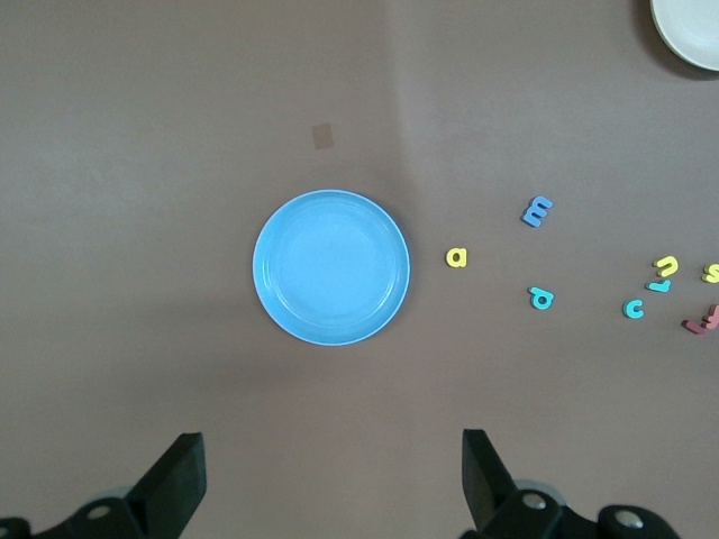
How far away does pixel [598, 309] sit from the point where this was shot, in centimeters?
57.3 cm.
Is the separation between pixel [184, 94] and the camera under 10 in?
No.
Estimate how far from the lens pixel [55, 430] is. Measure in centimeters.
61.3 cm.
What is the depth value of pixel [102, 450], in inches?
24.3 in.
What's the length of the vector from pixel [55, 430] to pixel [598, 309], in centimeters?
76.9 cm.
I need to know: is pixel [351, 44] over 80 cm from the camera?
No.
